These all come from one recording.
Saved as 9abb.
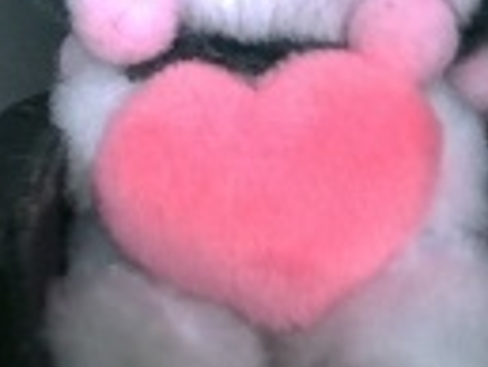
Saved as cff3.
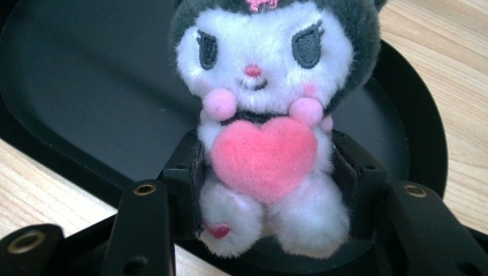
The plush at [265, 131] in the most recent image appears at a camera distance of 6 centimeters.
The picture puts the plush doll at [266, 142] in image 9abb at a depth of 7 centimeters.
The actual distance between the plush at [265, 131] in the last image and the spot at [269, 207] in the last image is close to 2 centimeters.
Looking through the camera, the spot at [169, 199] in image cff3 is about 7 centimeters away.
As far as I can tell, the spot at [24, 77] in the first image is 12 centimeters from the camera.
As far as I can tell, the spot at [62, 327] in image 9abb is 7 centimeters from the camera.
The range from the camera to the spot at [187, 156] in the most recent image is 8 centimeters.
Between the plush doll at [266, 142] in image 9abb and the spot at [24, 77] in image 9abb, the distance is 7 centimeters.
